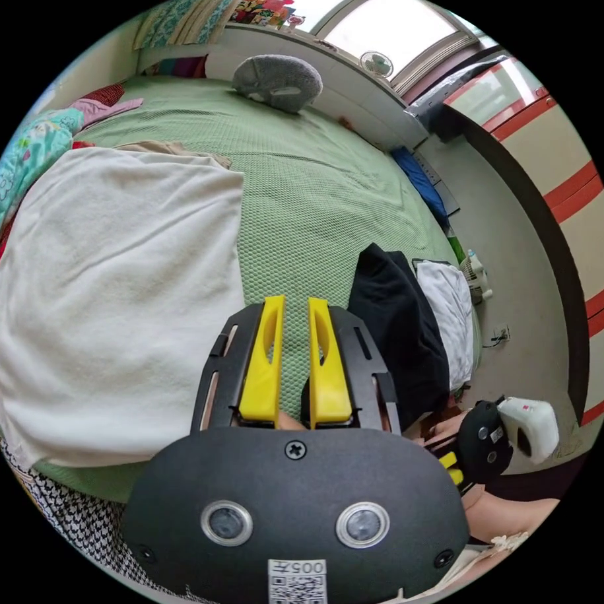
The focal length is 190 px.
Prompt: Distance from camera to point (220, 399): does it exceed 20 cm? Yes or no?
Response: No.

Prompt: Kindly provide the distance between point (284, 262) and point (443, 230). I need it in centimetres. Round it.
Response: About 141 cm.

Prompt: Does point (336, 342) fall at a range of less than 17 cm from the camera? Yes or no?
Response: Yes.

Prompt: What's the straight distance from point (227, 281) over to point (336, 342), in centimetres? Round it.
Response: About 12 cm.

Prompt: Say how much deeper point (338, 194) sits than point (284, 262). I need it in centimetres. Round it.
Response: About 16 cm.

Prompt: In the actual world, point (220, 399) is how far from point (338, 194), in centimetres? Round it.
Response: About 54 cm.

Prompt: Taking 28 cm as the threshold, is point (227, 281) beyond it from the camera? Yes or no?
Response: No.

